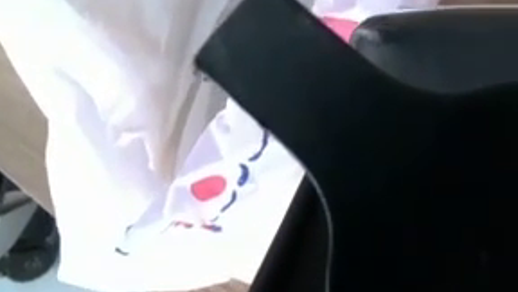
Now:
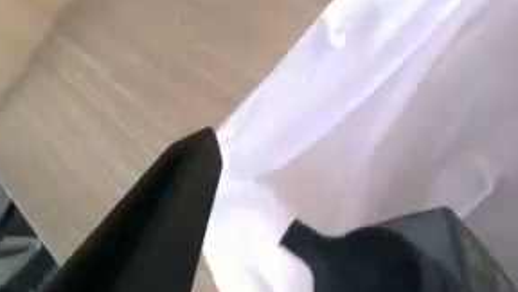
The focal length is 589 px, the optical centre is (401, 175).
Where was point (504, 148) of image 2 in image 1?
out of view
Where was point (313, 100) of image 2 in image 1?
out of view
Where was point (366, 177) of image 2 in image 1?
out of view
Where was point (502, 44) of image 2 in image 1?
out of view
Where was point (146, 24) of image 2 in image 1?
out of view
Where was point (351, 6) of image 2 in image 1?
out of view
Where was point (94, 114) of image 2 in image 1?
out of view
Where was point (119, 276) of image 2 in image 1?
on the gripper
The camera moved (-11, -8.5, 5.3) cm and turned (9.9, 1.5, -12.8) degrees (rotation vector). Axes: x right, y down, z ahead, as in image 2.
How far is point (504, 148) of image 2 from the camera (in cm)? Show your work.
Same point in image 1: out of view, so can't triangulate
Depth by eye: about 28.2 cm
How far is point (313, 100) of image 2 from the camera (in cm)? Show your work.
Same point in image 1: out of view, so can't triangulate
Depth by eye: about 25.6 cm
